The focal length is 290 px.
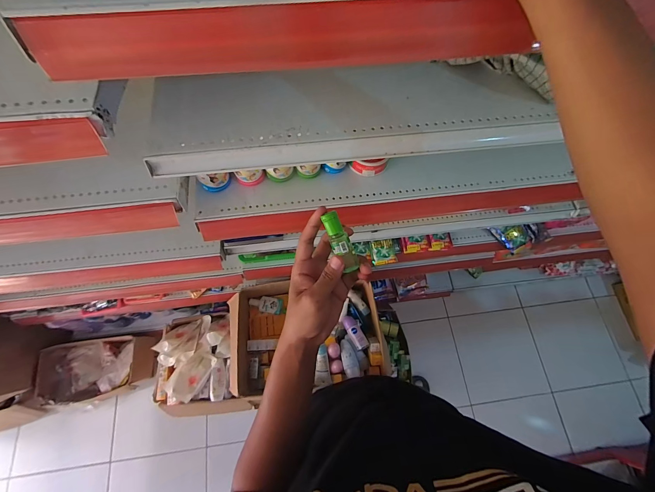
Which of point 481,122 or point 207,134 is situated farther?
point 207,134

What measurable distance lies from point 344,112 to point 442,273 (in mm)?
1178

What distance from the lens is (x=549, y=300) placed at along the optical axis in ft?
4.600

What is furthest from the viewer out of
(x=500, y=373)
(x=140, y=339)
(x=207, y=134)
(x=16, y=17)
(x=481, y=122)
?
(x=500, y=373)

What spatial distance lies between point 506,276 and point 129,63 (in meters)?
1.701

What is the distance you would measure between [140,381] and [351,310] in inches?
40.85

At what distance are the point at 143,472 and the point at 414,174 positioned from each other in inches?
71.39

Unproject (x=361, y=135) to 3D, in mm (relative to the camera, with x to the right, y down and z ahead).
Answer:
(45, -147, 387)

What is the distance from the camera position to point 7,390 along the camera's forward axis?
3.666ft

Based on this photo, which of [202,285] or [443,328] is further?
[443,328]

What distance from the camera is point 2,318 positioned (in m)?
1.070

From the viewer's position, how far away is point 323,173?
0.546 meters

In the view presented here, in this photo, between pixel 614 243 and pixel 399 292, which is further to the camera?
pixel 399 292

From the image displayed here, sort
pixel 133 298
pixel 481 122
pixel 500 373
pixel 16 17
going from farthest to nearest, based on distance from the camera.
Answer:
pixel 500 373
pixel 133 298
pixel 481 122
pixel 16 17

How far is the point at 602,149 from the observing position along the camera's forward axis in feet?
0.718

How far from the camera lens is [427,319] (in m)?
1.524

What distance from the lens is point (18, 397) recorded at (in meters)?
1.161

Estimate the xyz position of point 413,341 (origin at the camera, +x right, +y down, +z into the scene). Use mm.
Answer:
(458, 507, 1535)

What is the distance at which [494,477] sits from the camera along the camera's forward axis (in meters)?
0.237

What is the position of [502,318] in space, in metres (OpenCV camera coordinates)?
(0.896, 0.370, 1.481)

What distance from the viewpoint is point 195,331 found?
1.103 meters

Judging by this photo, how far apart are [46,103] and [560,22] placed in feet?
1.449

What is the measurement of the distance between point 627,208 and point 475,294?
142.2 cm
